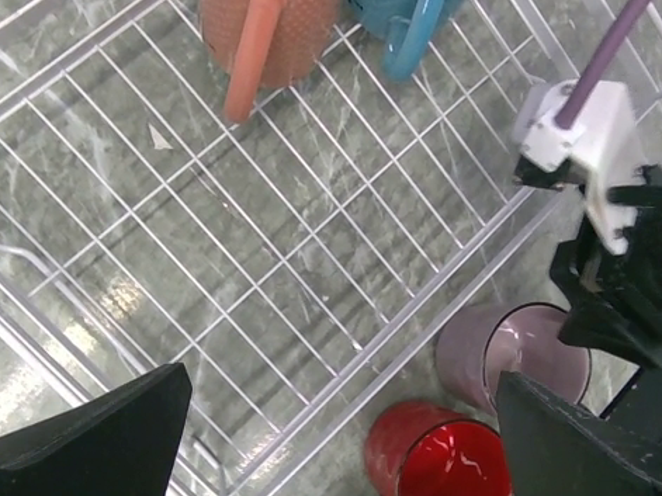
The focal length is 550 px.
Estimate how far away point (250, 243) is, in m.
0.404
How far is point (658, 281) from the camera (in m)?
0.267
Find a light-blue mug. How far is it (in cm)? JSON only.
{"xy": [401, 9], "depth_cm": 34.5}
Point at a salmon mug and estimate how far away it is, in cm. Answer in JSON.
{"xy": [267, 24], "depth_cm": 27.2}
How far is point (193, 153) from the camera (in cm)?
38.9
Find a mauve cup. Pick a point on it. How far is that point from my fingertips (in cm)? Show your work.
Where the fingertips would meet: at (341, 381), depth ~ 14.9 cm
Mauve cup: at (520, 343), depth ~ 46.7 cm
Ahead = object depth - fingertip depth = 46.7 - 14.9 = 31.8 cm
Right of the fingertips ~ 13.9 cm
Down from the fingertips ~ 0.6 cm
Distance = sqrt(ahead**2 + right**2 + down**2) = sqrt(31.8**2 + 13.9**2 + 0.6**2) = 34.7 cm
